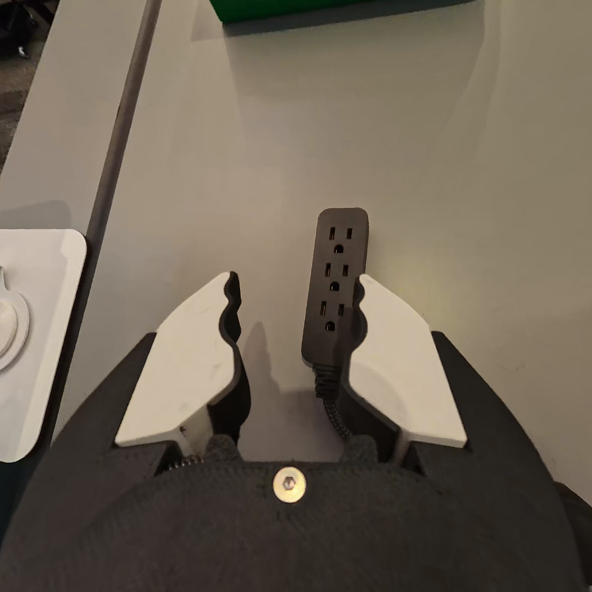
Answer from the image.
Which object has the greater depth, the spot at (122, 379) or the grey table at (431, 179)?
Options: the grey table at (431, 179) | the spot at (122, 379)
the grey table at (431, 179)
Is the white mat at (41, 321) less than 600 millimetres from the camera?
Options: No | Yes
Yes
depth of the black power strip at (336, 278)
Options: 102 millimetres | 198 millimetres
198 millimetres
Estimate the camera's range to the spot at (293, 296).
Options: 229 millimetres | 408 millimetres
229 millimetres
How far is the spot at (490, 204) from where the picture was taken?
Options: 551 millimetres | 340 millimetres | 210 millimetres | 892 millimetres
210 millimetres
